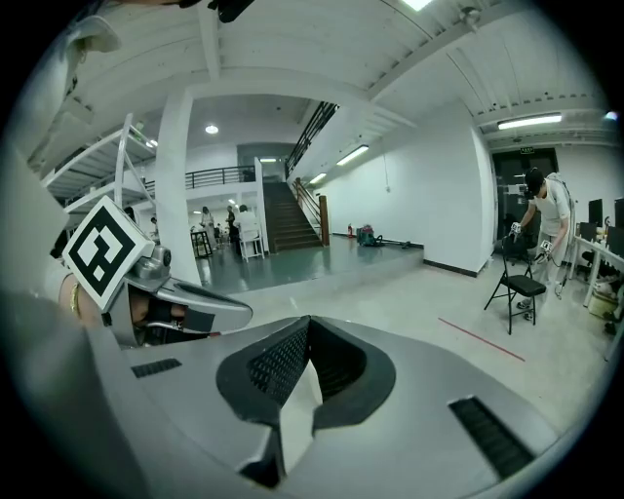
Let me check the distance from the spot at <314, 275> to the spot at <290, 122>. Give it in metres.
The distance is about 7.13 meters.

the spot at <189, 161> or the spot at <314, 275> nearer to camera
The spot at <314, 275>, by the look of it.

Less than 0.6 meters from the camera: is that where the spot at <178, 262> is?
No.

